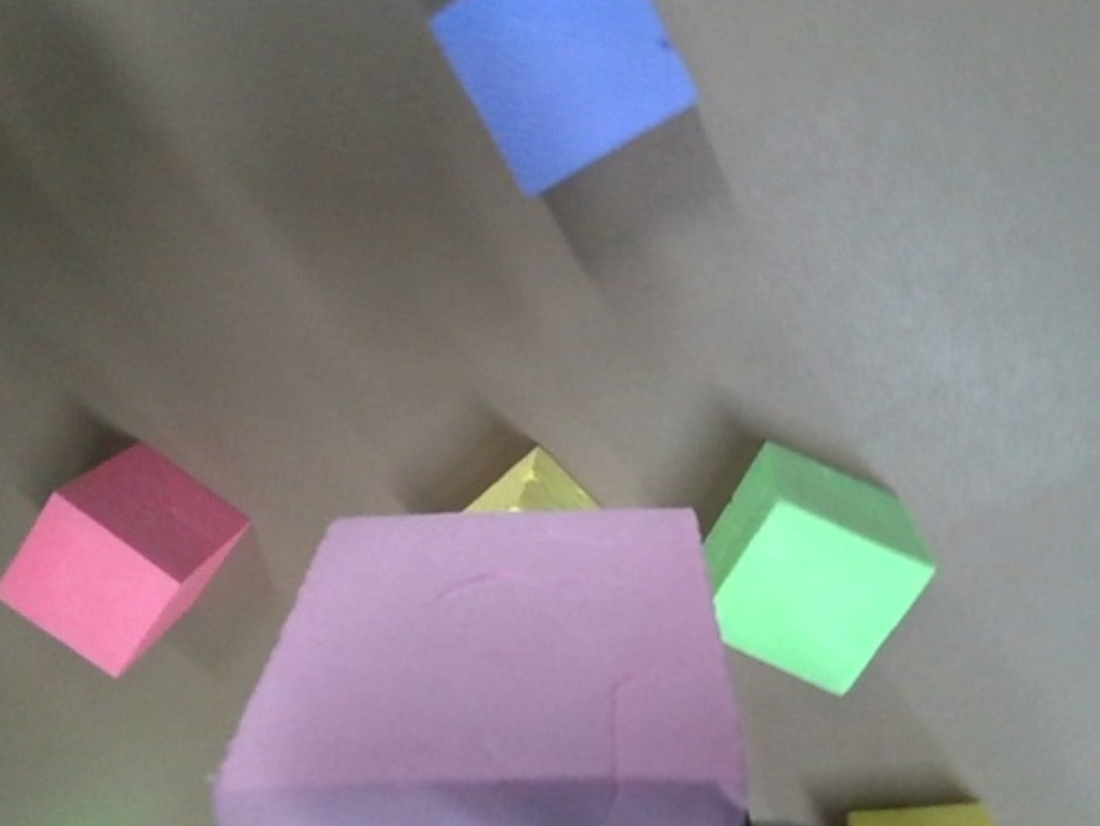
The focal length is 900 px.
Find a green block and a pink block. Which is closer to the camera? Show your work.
Green block: at (819, 557), depth ≈ 30.2 cm
Pink block: at (127, 545), depth ≈ 34.0 cm
Comparison: 30.2 < 34.0
Closer to the camera: green block
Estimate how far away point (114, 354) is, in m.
0.38
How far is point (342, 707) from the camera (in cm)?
12.0
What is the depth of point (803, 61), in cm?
30.2
